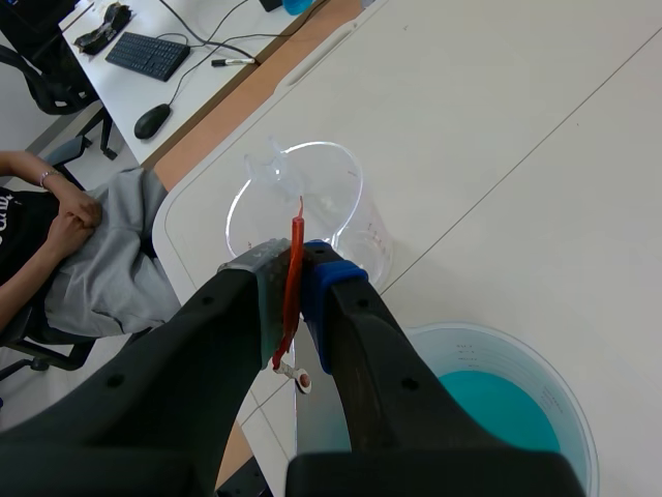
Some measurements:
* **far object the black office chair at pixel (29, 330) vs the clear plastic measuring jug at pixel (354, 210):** the black office chair
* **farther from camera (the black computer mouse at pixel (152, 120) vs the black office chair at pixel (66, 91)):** the black office chair
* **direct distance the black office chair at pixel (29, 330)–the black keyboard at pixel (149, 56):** 78 centimeters
